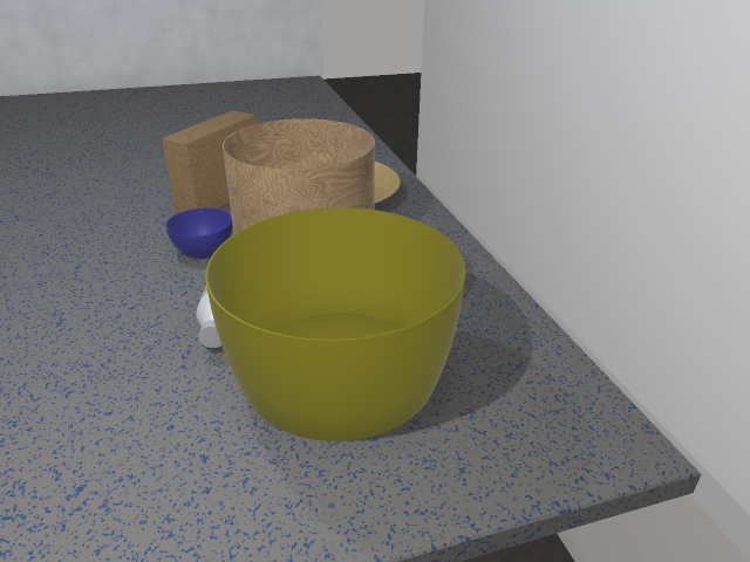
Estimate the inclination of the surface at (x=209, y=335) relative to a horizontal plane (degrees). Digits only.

90

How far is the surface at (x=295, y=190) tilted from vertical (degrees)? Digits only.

0

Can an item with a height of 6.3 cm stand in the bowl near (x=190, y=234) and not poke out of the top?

nope

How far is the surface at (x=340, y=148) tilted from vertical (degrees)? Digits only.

0

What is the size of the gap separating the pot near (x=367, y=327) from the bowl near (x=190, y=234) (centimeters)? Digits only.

17.8

